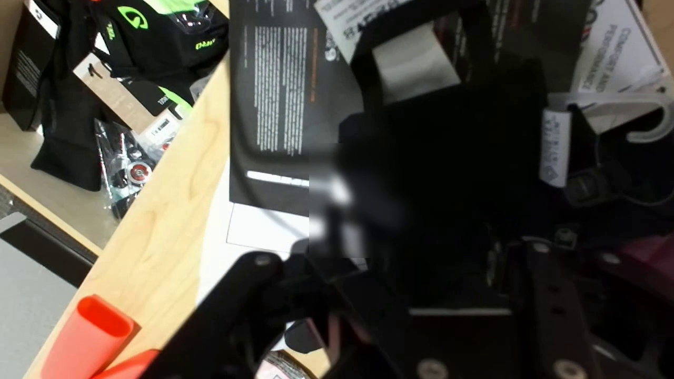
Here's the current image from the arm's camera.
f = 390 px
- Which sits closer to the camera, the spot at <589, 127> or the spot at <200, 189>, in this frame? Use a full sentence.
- Between the spot at <589, 127> and the spot at <200, 189>, the one closer to the camera is the spot at <589, 127>.
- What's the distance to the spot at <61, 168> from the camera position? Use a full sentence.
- The camera is separated from the spot at <61, 168> by 46.5 cm.
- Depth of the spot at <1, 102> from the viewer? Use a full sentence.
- Seen from the camera, the spot at <1, 102> lies at a depth of 48.1 cm.
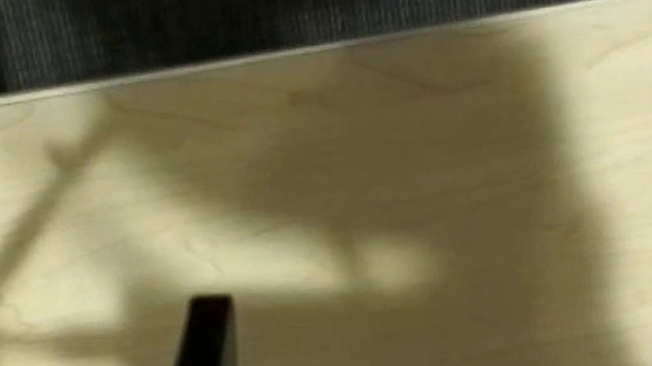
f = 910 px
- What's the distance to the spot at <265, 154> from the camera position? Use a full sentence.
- The camera is separated from the spot at <265, 154> by 38.7 cm.
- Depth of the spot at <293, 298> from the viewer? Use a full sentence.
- Seen from the camera, the spot at <293, 298> lies at a depth of 40.2 cm.
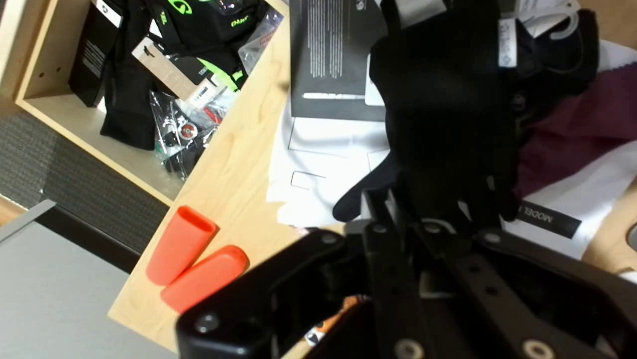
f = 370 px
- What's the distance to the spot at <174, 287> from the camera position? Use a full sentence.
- The camera is separated from the spot at <174, 287> by 41.1 cm.
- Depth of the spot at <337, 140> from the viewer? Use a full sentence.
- Seen from the camera, the spot at <337, 140> lies at a depth of 31.1 cm.
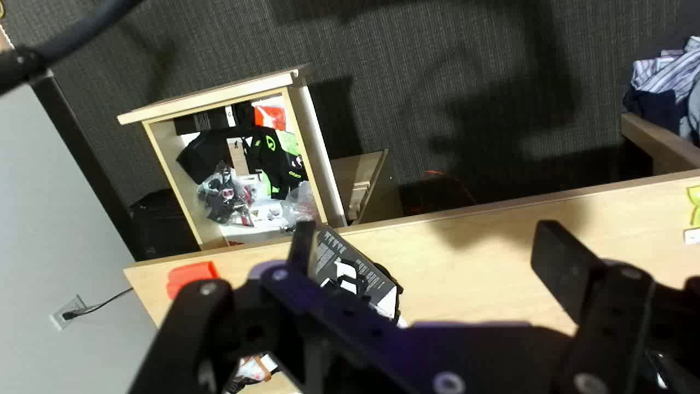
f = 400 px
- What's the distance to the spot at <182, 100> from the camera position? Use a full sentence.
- The camera is separated from the spot at <182, 100> by 75.6 cm.
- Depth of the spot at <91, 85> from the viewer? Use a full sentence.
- Seen from the camera, the spot at <91, 85> lies at a depth of 155.2 cm.
